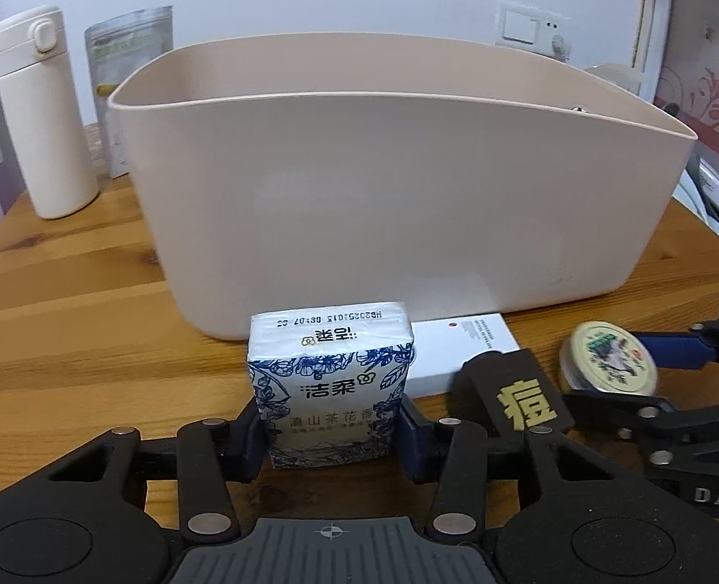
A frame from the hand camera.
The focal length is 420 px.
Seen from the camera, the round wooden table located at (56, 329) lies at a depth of 7.6 inches.
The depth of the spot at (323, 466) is 6.0 inches.
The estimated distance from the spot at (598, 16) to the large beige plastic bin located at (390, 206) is 33.3 inches.
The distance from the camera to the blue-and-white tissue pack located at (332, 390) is 4.5 inches.
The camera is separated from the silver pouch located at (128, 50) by 11.2 inches.
